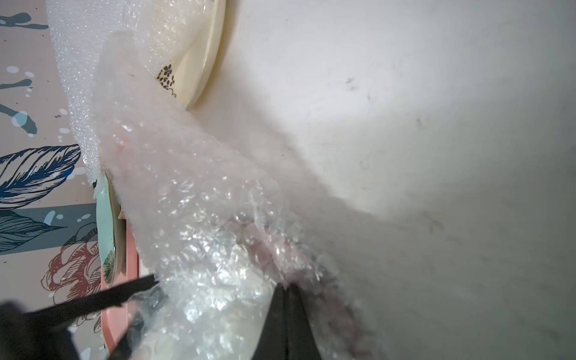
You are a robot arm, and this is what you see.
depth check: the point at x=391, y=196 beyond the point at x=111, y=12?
No
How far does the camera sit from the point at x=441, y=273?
6.5cm
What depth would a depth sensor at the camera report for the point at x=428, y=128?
6.6cm
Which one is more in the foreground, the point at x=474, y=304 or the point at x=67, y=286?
The point at x=474, y=304
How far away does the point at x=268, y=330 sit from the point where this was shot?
6.7cm
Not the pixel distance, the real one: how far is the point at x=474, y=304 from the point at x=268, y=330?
6.4cm
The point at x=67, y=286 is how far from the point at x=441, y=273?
73.2cm
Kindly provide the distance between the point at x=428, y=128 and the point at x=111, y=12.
33.0cm
